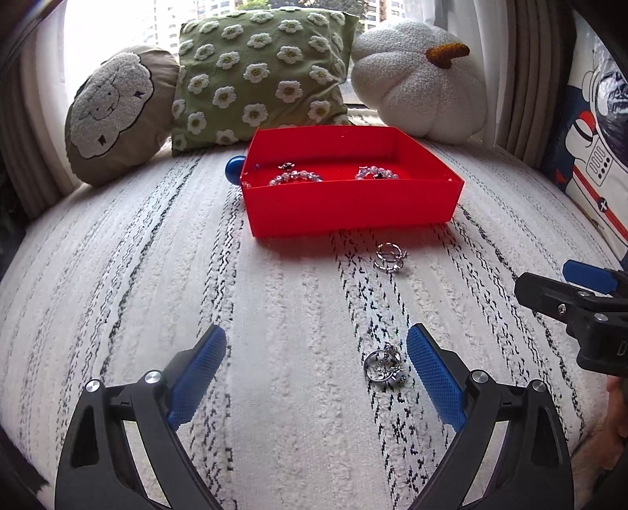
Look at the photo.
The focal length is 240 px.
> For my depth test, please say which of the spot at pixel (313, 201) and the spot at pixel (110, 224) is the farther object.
spot at pixel (110, 224)
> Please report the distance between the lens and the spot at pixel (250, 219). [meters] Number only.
0.195
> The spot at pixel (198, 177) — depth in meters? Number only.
0.324
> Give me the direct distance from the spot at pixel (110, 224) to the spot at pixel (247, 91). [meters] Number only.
0.319
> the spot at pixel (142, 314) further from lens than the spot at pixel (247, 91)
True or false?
False
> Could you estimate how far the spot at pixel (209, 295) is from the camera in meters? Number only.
0.173
